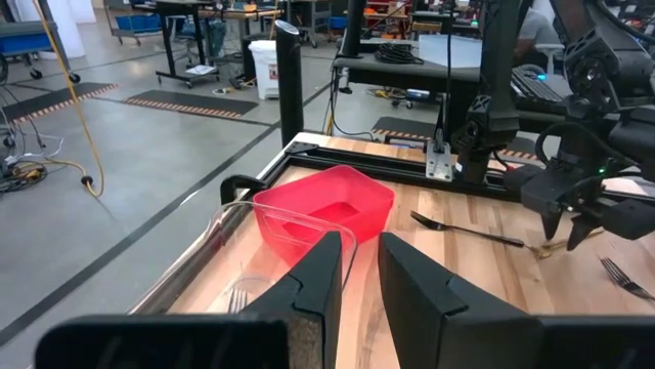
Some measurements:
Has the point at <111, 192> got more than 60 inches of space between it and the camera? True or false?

True

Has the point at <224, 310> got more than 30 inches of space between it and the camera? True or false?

False

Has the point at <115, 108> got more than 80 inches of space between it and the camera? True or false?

True

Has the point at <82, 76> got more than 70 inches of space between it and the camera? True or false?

True

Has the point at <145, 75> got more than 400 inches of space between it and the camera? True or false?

False

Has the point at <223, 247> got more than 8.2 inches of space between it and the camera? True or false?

True

